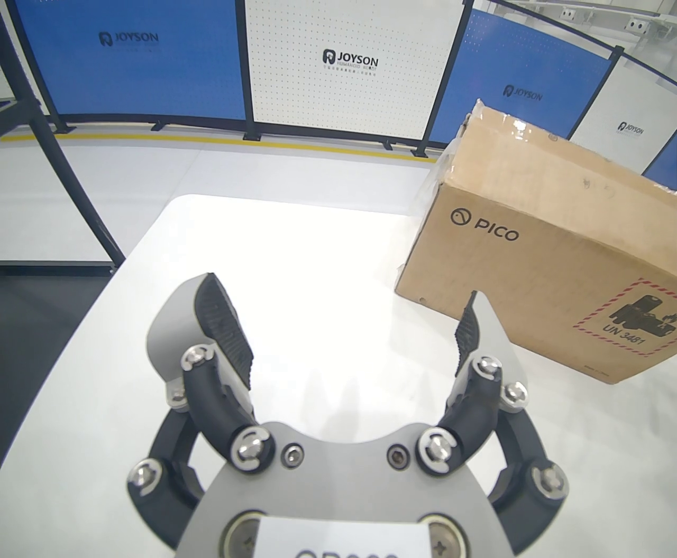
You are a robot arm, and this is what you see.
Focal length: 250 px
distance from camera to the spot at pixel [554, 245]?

~21.9 cm

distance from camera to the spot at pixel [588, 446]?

~24.5 cm

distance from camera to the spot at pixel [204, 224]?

~38.8 cm

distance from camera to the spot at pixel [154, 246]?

~34.9 cm

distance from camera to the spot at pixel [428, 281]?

~30.7 cm

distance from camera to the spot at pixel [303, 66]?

~172.0 cm

